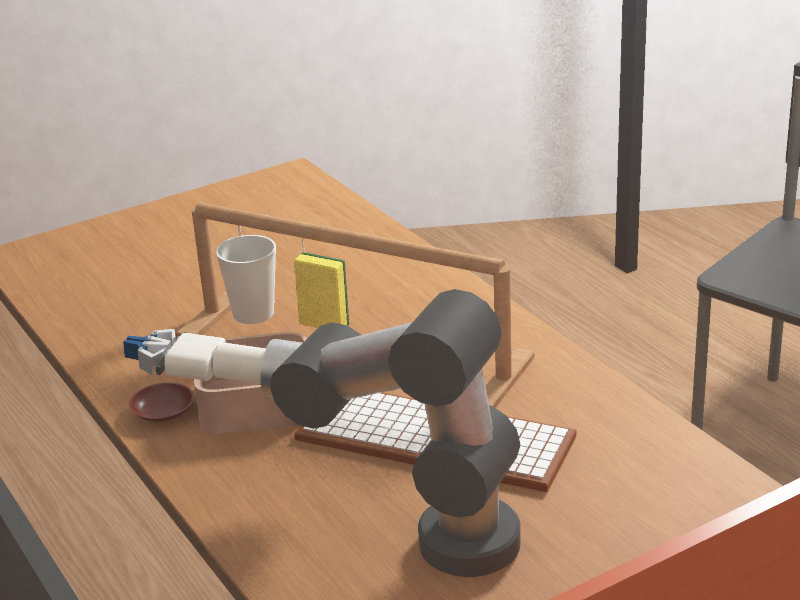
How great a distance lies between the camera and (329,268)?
2054 mm

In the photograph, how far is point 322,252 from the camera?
2415 mm

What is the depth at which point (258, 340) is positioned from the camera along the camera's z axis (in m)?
2.052

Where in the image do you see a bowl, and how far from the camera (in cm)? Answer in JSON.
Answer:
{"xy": [161, 401], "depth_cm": 203.3}

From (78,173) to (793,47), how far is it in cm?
219.4

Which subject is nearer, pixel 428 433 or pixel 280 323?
pixel 428 433

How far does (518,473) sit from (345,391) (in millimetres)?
273

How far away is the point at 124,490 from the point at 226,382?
1.412m

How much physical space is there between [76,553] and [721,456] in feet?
5.869

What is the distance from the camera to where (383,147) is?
4.356 metres

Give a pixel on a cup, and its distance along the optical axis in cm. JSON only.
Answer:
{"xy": [249, 276], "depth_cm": 207.8}

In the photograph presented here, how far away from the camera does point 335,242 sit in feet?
6.711

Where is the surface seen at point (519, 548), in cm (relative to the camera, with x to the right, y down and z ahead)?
(14.3, 29.8, 171.1)

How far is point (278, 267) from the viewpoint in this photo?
2376mm

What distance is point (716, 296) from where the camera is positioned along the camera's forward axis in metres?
3.163

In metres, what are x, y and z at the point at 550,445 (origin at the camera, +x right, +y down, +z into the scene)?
(0.198, 0.191, 1.873)

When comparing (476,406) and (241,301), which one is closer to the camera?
(476,406)

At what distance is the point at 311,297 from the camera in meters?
2.095

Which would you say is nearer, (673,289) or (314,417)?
(314,417)
